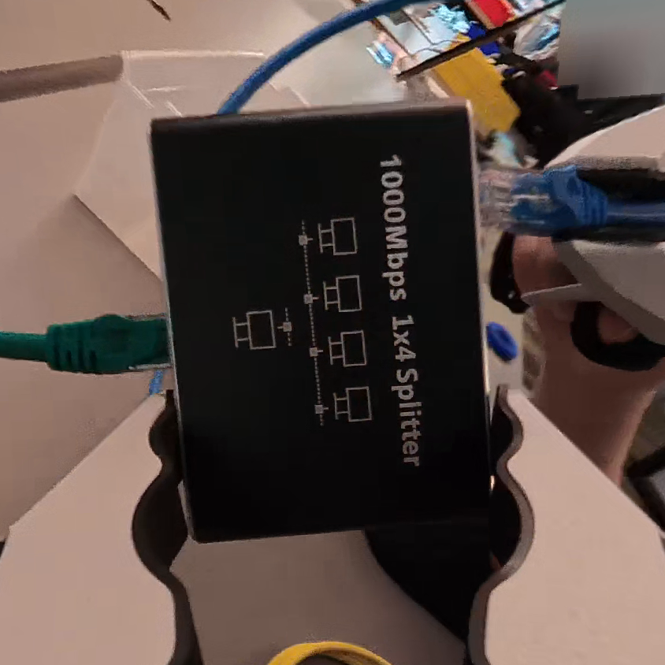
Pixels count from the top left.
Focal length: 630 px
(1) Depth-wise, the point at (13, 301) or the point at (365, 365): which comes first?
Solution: Going with the point at (365, 365).
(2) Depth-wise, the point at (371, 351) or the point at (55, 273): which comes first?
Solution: Going with the point at (371, 351).
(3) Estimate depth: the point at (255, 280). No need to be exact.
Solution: Depth: 5 inches.
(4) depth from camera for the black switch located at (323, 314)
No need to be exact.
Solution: Approximately 5 inches.
